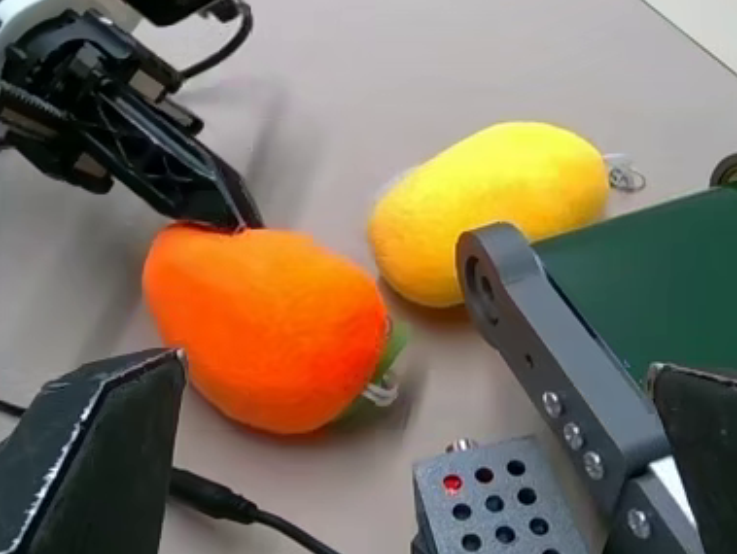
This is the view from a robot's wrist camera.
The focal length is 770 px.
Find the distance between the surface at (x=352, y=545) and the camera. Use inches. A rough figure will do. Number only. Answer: 9
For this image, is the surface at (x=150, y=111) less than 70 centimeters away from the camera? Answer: Yes.
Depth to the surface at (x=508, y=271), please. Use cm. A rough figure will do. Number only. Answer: 22
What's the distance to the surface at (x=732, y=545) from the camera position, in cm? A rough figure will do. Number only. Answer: 8
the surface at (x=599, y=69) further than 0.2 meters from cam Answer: Yes.
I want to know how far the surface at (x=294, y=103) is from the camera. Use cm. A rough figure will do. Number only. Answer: 41
